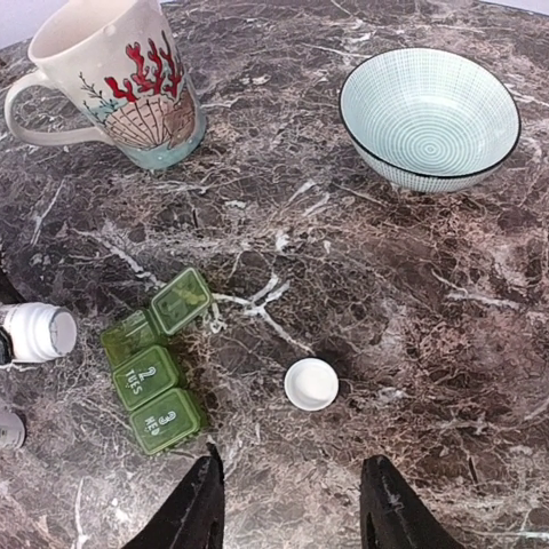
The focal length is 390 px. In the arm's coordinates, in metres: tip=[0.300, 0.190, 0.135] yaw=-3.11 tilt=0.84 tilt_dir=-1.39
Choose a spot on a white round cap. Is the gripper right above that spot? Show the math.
White round cap: at (312, 382)
Going straight down, the gripper lands at: (328, 446)
Offset right in the picture ≈ -0.008 m
Offset up in the picture ≈ 0.037 m
Picture right, in the arm's axes = (cos(yaw), sin(yaw)) = (cos(-3.11), sin(-3.11)) = (-1.000, -0.032)
Picture up, in the arm's axes = (-sin(yaw), cos(yaw)) = (0.032, -1.000)
Move = offset right × picture right + offset up × picture up = -0.008 × (-1.000, -0.032) + 0.037 × (0.032, -1.000) = (0.009, -0.037) m
Goal = tip + move = (0.300, 0.190) + (0.009, -0.037) = (0.309, 0.153) m
Distance to move = √(0.009² + (-0.037)²) = 0.038 m
Lined up (within 0.02 m)? 0.038 ≥ 0.02, so no
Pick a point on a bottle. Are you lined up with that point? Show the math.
Bottle: at (42, 331)
Going straight down, the gripper lands at: (328, 446)
Offset right in the picture ≈ -0.132 m
Offset up in the picture ≈ 0.050 m
Picture right, in the arm's axes = (cos(yaw), sin(yaw)) = (cos(-3.11), sin(-3.11)) = (-1.000, -0.032)
Picture up, in the arm's axes = (-sin(yaw), cos(yaw)) = (0.032, -1.000)
Move = offset right × picture right + offset up × picture up = -0.132 × (-1.000, -0.032) + 0.050 × (0.032, -1.000) = (0.134, -0.046) m
Goal = tip + move = (0.300, 0.190) + (0.134, -0.046) = (0.434, 0.144) m
Distance to move = √(0.134² + (-0.046)²) = 0.142 m
Lined up (within 0.02 m)? 0.142 ≥ 0.02, so no
